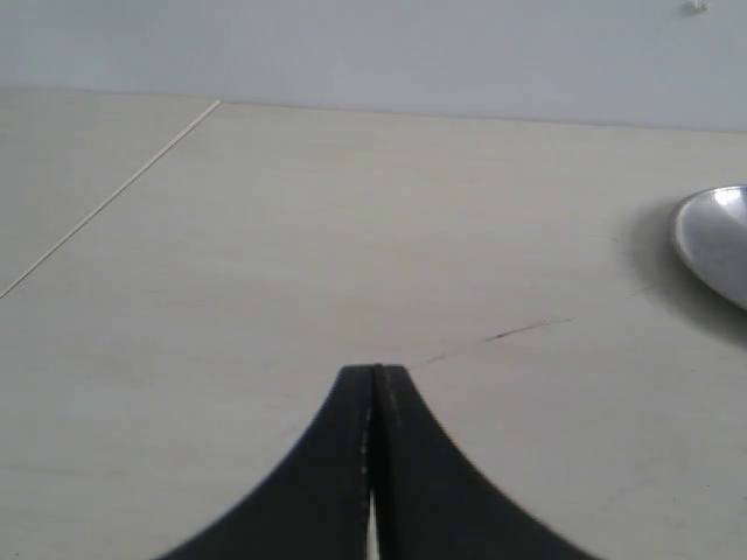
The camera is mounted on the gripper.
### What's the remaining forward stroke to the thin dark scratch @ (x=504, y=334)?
The thin dark scratch @ (x=504, y=334) is 23.8 centimetres ahead.

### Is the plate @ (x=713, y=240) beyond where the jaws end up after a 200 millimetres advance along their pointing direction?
yes

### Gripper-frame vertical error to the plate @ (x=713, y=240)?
The up/down move of the end effector in its own frame that lines it up with the plate @ (x=713, y=240) is 7.6 centimetres down.

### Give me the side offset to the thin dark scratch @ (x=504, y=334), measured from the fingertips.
From here, 8.7 centimetres right.

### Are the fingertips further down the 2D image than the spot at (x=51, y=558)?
No.

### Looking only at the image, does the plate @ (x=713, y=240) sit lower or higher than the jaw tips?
The plate @ (x=713, y=240) is higher in the image.

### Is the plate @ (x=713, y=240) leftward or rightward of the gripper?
It's right for the plate @ (x=713, y=240).

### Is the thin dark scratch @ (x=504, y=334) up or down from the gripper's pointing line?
In the gripper frame, pointing straight at the thin dark scratch @ (x=504, y=334) requires the gripper to move down.

